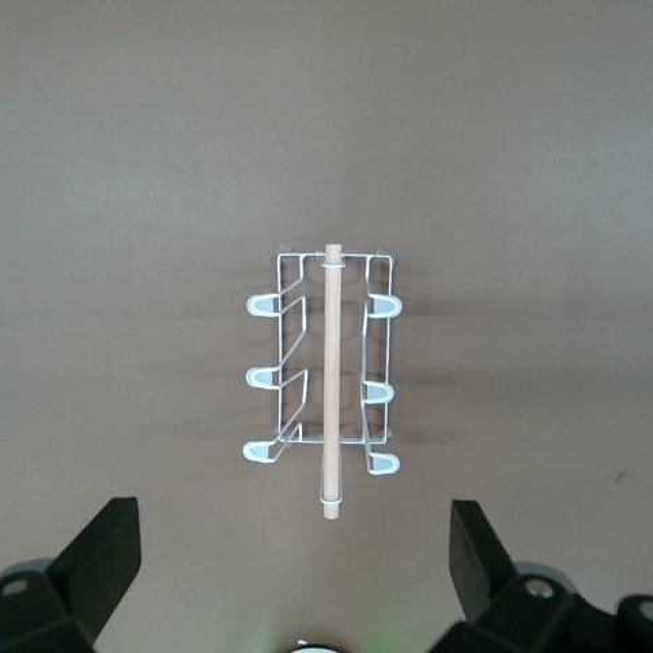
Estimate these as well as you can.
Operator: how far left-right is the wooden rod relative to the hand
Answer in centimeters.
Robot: Right: 1.3 cm.
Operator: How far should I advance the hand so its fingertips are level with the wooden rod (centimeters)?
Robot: 30.5 cm.
